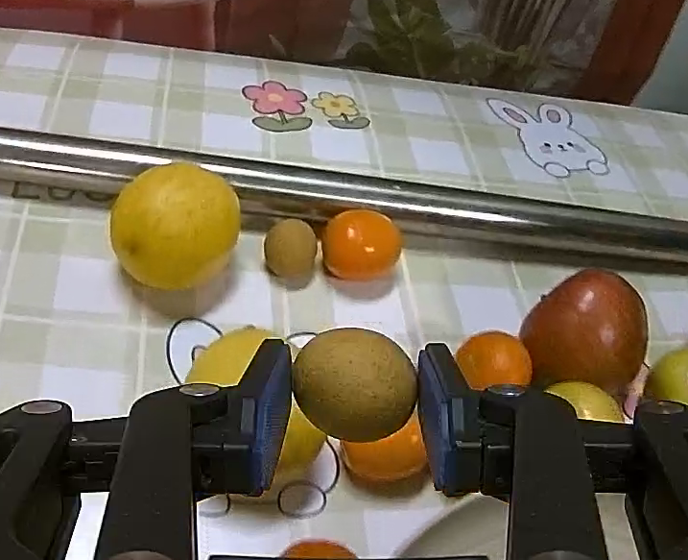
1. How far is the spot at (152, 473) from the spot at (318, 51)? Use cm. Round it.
approximately 66 centimeters
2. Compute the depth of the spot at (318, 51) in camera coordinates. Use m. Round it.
approximately 0.69 meters
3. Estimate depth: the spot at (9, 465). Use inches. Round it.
approximately 3 inches
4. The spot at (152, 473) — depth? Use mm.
approximately 84 millimeters
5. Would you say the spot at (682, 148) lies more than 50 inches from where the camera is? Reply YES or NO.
NO
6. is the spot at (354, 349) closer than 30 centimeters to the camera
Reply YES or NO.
YES
